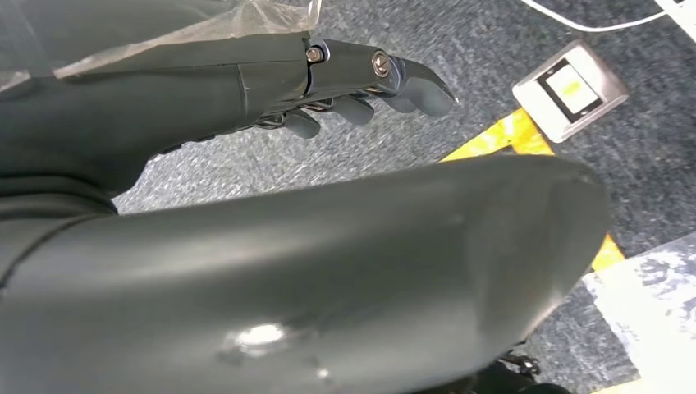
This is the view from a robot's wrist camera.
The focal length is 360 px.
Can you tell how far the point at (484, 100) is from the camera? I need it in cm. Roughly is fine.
about 58 cm

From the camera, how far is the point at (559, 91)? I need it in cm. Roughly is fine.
about 53 cm

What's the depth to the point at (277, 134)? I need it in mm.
about 767 mm

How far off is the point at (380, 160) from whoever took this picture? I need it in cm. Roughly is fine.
about 67 cm

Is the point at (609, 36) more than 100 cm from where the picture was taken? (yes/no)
no

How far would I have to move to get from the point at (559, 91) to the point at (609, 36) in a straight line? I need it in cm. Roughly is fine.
about 10 cm

